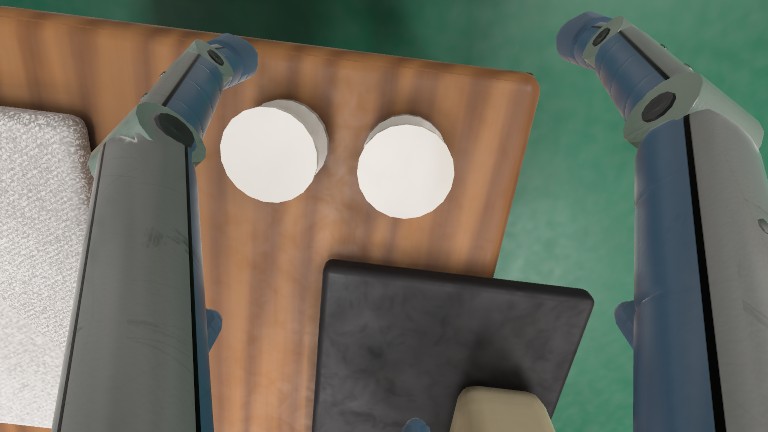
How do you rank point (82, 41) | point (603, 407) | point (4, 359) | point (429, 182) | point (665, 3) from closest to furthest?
point (429, 182)
point (82, 41)
point (4, 359)
point (665, 3)
point (603, 407)

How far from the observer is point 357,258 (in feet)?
1.586

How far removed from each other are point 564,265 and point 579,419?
710 millimetres

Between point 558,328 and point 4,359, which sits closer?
point 558,328

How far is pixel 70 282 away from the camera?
468 mm

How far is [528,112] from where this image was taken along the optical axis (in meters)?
0.415

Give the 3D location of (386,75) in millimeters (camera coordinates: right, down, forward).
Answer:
(3, -141, 405)

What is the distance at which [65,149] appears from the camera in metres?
0.410

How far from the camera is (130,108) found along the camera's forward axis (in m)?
0.425

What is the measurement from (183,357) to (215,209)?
455 millimetres

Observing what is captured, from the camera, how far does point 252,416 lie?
58.7cm

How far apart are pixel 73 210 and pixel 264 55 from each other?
10.55 inches

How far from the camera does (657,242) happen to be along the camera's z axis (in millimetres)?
51

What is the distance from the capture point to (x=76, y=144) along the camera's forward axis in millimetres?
415

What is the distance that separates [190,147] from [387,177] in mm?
304

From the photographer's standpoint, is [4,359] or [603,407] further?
[603,407]

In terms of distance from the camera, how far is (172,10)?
42.86 inches

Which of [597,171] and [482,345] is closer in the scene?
[482,345]

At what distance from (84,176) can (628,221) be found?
1381mm

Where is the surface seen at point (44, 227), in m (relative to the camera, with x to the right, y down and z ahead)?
(-0.374, 0.013, 0.443)

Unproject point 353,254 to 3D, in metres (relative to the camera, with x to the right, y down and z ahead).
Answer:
(-0.037, 0.046, 0.481)

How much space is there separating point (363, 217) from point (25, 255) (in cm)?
38.6

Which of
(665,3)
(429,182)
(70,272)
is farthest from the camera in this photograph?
(665,3)
